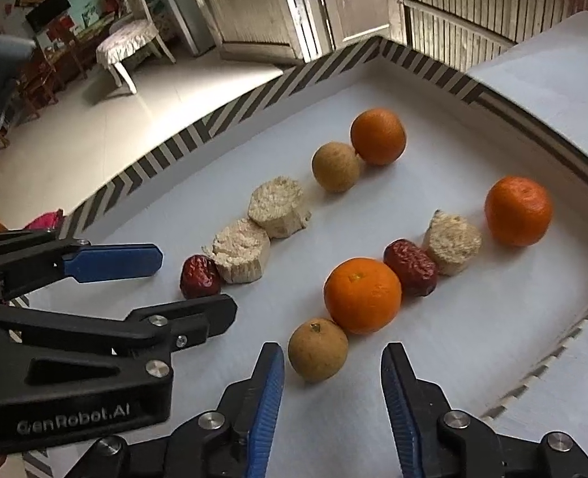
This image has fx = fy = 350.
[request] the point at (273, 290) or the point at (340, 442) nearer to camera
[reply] the point at (340, 442)
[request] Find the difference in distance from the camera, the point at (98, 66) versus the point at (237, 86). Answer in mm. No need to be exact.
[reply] approximately 1539 mm
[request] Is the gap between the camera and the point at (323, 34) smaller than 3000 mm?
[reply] yep
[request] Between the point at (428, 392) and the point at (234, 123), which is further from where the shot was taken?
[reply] the point at (234, 123)
